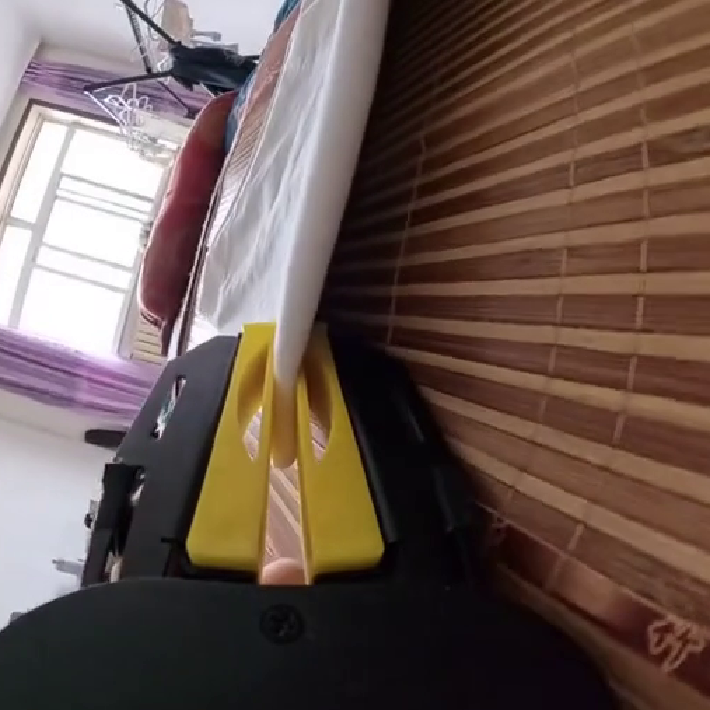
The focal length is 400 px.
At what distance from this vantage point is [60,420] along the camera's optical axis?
150.82 inches

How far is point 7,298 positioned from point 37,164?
67.86 inches

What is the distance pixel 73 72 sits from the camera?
3085 mm

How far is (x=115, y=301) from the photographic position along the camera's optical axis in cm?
413.9

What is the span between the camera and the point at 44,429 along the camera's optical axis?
3750mm

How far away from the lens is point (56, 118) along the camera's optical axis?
11.011 feet

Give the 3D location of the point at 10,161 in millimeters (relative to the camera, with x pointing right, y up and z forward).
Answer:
(-3982, 2269, 3124)

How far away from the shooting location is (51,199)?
357.6 cm

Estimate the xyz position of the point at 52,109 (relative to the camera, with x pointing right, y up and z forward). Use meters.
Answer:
(-3.500, 2.930, 3.211)

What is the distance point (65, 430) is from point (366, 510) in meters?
5.203

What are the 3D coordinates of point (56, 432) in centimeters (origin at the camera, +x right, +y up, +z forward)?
(-352.0, -100.6, 382.8)

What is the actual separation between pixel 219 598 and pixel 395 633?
26 millimetres

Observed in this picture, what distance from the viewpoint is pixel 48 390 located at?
12.051 ft

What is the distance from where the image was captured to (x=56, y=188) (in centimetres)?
358.7

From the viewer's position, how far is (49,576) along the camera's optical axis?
2050 mm
